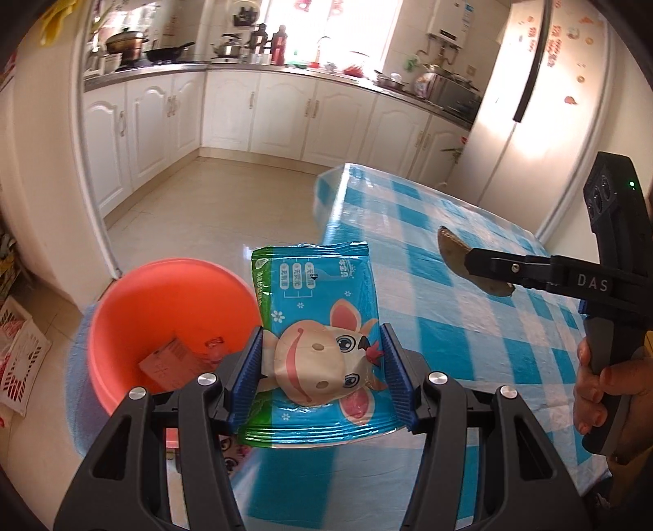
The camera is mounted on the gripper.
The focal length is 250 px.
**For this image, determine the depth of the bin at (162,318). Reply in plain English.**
It's about 31.0 centimetres away.

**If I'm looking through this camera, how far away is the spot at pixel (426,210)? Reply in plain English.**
I'd estimate 39.4 centimetres.

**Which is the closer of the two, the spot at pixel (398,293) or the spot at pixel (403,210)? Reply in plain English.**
The spot at pixel (398,293).

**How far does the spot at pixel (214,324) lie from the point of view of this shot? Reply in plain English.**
I'd estimate 35.6 centimetres.

